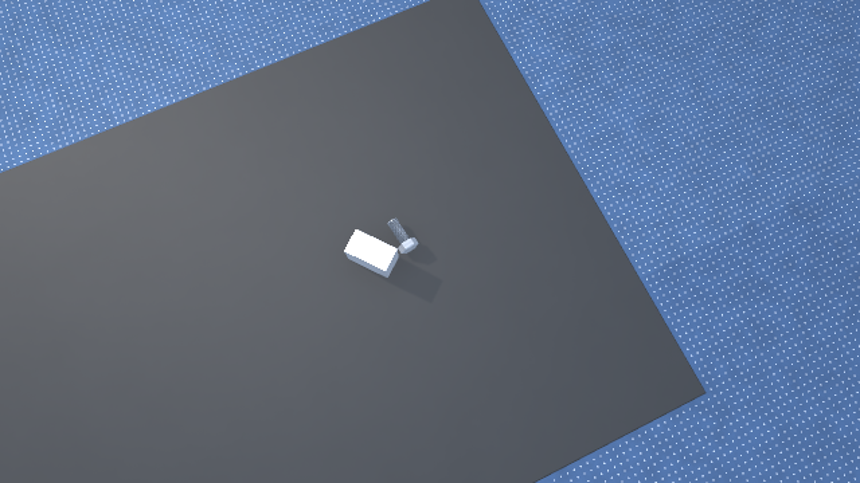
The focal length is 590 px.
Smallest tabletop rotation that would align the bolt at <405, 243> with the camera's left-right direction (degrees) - 57 deg
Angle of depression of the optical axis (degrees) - 75 deg
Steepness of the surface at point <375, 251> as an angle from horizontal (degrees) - 0 deg
